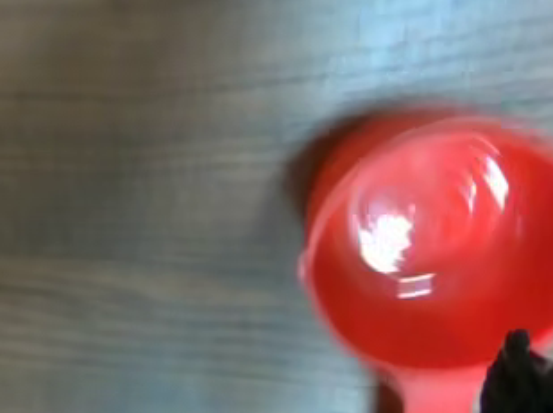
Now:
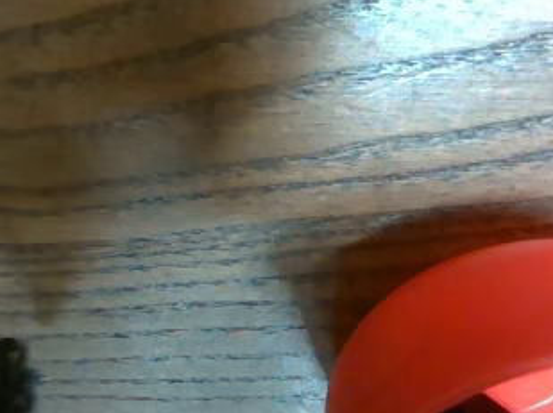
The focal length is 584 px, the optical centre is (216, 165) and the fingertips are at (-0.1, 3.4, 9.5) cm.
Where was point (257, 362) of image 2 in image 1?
[256, 208]
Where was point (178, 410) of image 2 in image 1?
[201, 248]
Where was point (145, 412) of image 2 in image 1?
[180, 250]
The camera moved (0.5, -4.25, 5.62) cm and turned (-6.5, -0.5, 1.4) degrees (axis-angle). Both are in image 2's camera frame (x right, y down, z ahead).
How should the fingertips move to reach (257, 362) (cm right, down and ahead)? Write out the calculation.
Match in image 1: (256, 208)
Lens distortion: small
Corrected for the turn = (256, 208) rotated by (6.5, 0.5, -1.4) degrees = (261, 141)
Parallax in y = 141 - 362 = -221 px
Pixels from centre = 141 - 165 = -24 px
Depth = (focal length * move down - pixels from centre * move ahead) / parallax = (584 * (-4.25) - (-24) * 5.62) / (-221) = (-2482 - (-134.88)) / (-221) = -2347.12 / (-221) = 10.6 cm
Right of the camera = (x - centre x) * depth / focal length = (257 - 216) * 10.6 / 584 = 0.7 cm
Down from the camera = (y - centre y) * depth / focal length = (362 - 165) * 10.6 / 584 = 3.6 cm
Offset = (right, down, depth) - fingertips = (0.7, 3.6, 10.6) - (-0.1, 3.4, 9.5) = (0.8, 0.2, 1.1) cm
Between the fingers? maybe
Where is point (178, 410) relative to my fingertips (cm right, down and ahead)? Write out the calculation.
Match in image 1: (201, 248)
Lens distortion: small
Corrected for the turn = (201, 248) rotated by (6.5, 0.5, -1.4) degrees = (207, 181)
Parallax in y = 181 - 410 = -229 px
Pixels from centre = 181 - 165 = 16 px
Depth = (focal length * move down - pixels from centre * move ahead) / parallax = (584 * (-4.25) - 16 * 5.62) / (-229) = (-2482 - 89.92) / (-229) = -2571.92 / (-229) = 11.2 cm
Right of the camera = (x - centre x) * depth / focal length = (178 - 216) * 11.2 / 584 = -0.7 cm
Down from the camera = (y - centre y) * depth / focal length = (410 - 165) * 11.2 / 584 = 4.7 cm
Offset = (right, down, depth) - fingertips = (-0.7, 4.7, 11.2) - (-0.1, 3.4, 9.5) = (-0.6, 1.3, 1.7) cm
Between the fingers? no
